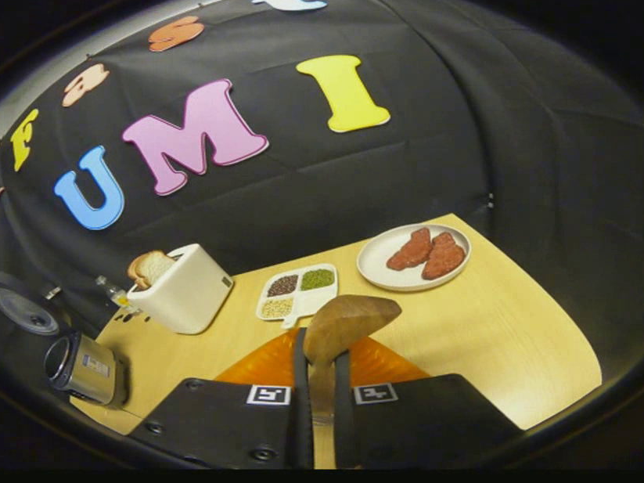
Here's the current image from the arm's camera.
the surface at (x=286, y=108) depth from viewpoint: 17.4 inches
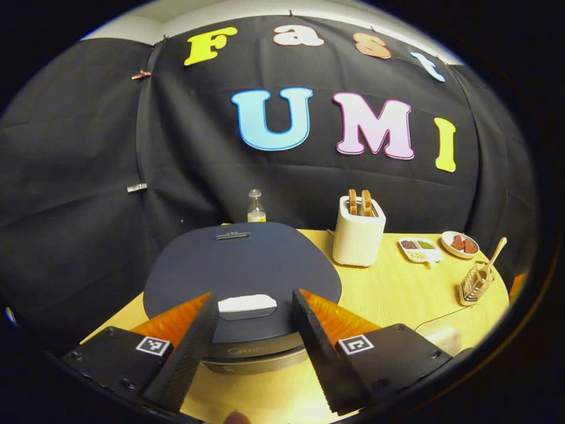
the surface at (x=283, y=198) depth from viewpoint: 31.9 inches
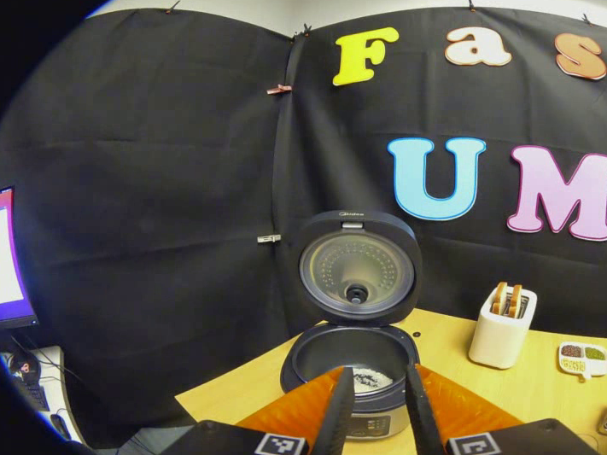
the rice cooker located at (x=380, y=397) depth from viewpoint: 12.4 inches
